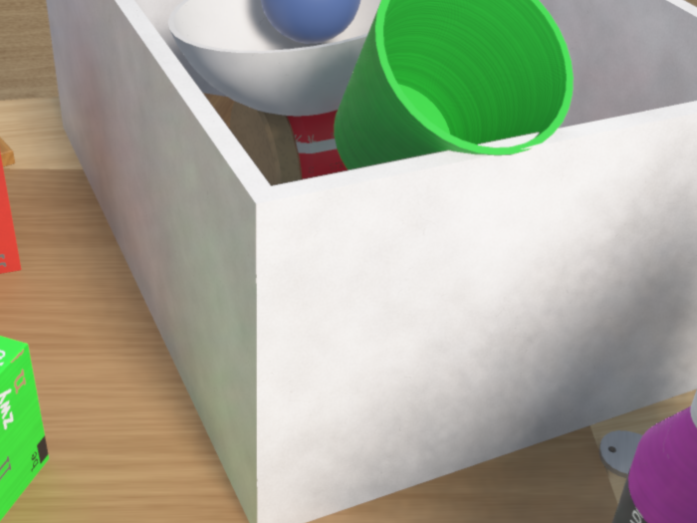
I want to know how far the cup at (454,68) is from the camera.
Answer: 41.8 centimetres
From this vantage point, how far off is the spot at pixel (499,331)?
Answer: 40.8 centimetres
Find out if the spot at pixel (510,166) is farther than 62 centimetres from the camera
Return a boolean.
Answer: False
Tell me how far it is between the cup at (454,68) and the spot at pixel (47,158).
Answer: 34.2 centimetres
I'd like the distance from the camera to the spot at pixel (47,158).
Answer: 65.4 centimetres
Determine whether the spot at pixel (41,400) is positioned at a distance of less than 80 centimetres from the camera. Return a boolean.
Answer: True
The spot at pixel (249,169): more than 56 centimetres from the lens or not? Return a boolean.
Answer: False
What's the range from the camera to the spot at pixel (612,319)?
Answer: 43.9 centimetres
